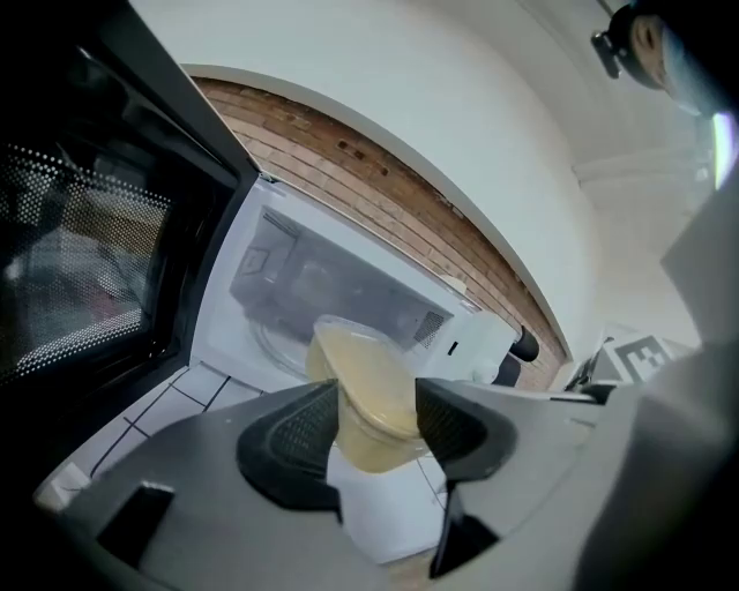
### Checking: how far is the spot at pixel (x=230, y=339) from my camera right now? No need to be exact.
19 centimeters

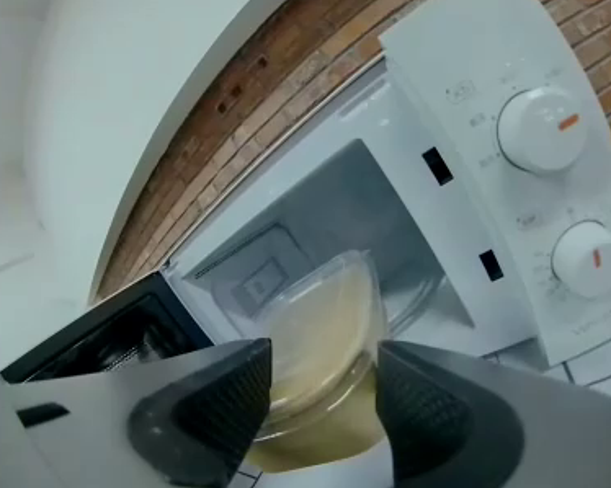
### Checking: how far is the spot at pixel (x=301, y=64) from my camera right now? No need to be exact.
55 centimeters

